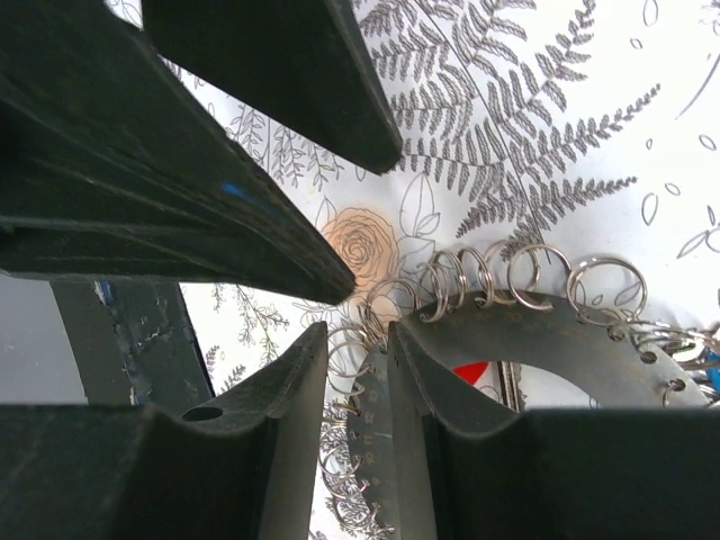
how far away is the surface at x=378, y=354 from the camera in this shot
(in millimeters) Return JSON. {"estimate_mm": 193}
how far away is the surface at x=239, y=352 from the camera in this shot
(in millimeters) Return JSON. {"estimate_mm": 233}
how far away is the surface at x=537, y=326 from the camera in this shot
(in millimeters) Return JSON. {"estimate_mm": 159}
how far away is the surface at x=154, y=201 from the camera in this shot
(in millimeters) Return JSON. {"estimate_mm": 82}
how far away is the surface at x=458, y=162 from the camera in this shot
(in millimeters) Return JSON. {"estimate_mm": 167}
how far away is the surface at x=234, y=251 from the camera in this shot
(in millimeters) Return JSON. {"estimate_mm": 97}
